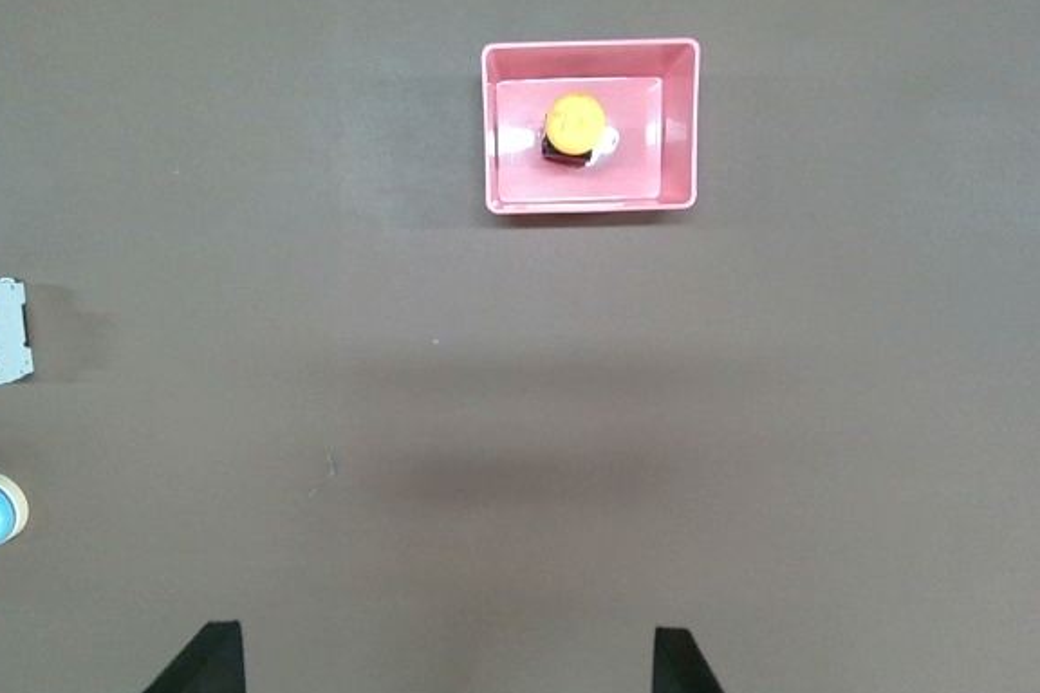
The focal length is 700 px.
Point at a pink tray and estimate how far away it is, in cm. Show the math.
Location: (643, 80)
Opposite edges: (590, 42), (595, 210)
Span in pixels = √((595 - 590)² + (210 - 42)²) = 168 px
Actual span ≈ 11.6 cm
Depth = focal length · actual span / span in pixels = 700 · 11.6 / 168 = 48.3 cm
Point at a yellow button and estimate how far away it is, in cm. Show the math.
Location: (575, 121)
Opposite edges: (575, 94), (575, 154)
Span in pixels = 154 - 94 = 60 px
Actual span ≈ 3.8 cm
Depth = focal length · actual span / span in pixels = 700 · 3.8 / 60 = 44.3 cm
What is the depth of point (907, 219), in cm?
55.0
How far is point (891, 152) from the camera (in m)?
0.54
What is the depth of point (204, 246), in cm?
54.8
